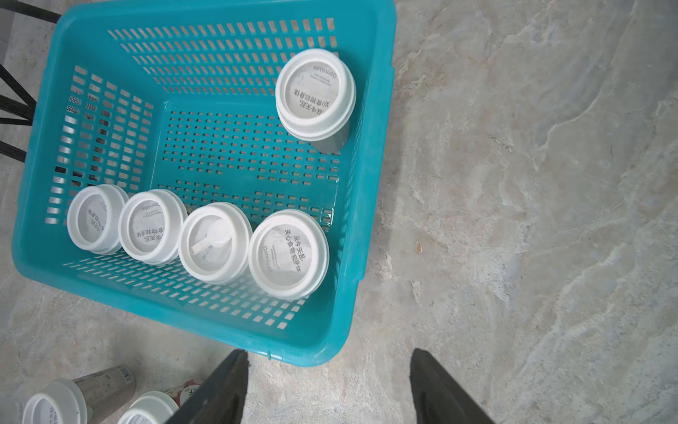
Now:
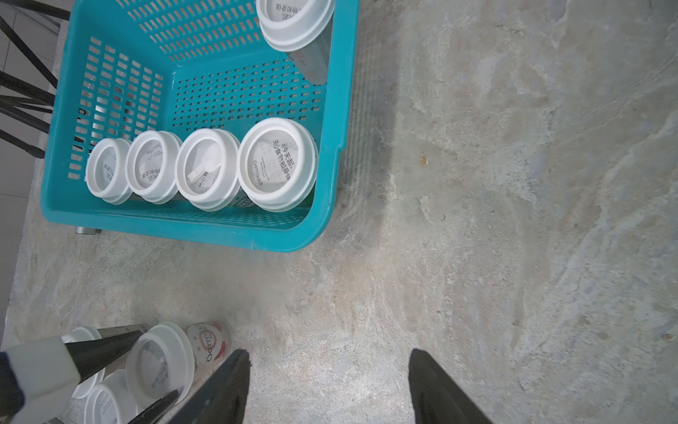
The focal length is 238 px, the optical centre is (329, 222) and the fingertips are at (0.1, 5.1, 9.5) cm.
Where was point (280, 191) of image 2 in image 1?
[292, 289]
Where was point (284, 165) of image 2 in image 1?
[295, 258]
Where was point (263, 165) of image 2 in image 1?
[273, 253]
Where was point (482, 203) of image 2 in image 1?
[465, 296]
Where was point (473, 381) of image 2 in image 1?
out of view
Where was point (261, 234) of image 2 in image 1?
[278, 345]
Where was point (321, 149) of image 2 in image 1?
[342, 275]
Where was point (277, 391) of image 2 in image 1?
out of view
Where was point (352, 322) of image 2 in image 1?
[344, 387]
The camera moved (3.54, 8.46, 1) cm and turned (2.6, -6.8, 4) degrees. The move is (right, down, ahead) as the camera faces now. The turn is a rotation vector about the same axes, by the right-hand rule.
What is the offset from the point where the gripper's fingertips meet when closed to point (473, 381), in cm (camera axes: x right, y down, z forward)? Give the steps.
Same point in image 1: out of view, so can't triangulate
Depth by eye ~ 19.8 cm
Right of the camera ~ 12.1 cm
Down from the camera ~ 12.4 cm
From the fingertips = (right, down, depth) - fingertips = (12.1, 12.4, 19.8) - (0.1, 5.1, 9.5) = (12.0, 7.3, 10.3) cm
Is that point where the fingertips would close? no
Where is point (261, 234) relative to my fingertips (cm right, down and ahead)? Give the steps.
Same point in image 1: (278, 345)
Lens distortion: small
With the camera's turn undone = (278, 345) rotated by (-2.6, 6.8, -4) degrees = (315, 359)
Shift in y = 359 - 234 = 125 px
Pixels from centre = 359 - 222 = 137 px
Depth = (focal length * move down - pixels from centre * move ahead) / shift = (238 * 8.46 - 137 * 1) / 125 = (2013.48 - 137) / 125 = 1876.48 / 125 = 15.0 cm
Right of the camera = (x - centre x) * depth / focal length = (261 - 329) * 15.0 / 238 = -4.3 cm
Down from the camera = (y - centre y) * depth / focal length = (234 - 222) * 15.0 / 238 = 0.8 cm
From the fingertips = (right, down, depth) - fingertips = (-4.3, 0.8, 15.0) - (0.1, 5.1, 9.5) = (-4.4, -4.3, 5.5) cm
Is that point where the fingertips would close? no
